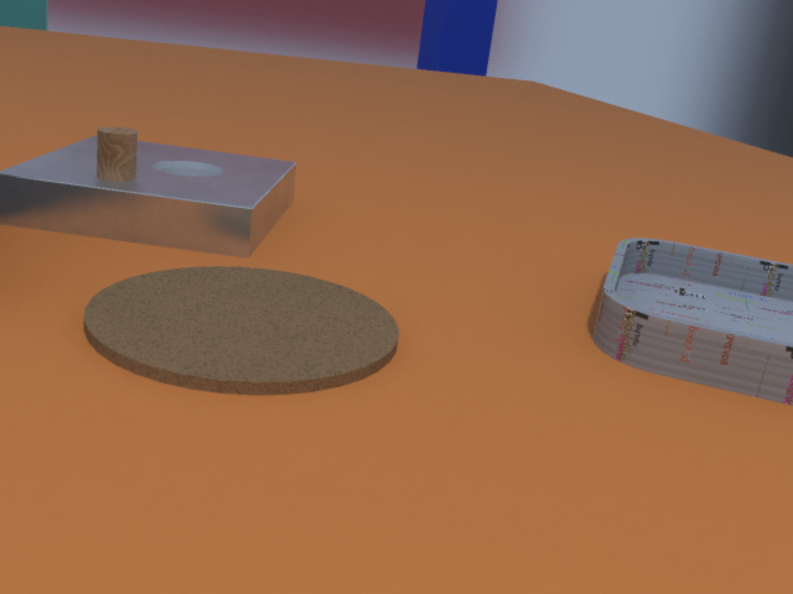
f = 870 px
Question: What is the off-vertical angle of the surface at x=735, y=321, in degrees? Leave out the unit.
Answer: 90

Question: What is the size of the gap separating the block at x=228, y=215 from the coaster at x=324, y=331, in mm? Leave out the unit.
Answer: 24

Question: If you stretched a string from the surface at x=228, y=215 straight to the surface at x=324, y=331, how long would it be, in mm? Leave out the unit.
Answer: 93

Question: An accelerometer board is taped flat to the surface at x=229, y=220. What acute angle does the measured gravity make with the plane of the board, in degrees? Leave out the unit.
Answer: 0

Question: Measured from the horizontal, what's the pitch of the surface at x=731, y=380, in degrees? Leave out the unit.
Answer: 90

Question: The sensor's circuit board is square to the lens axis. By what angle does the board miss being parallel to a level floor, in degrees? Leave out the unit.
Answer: 71

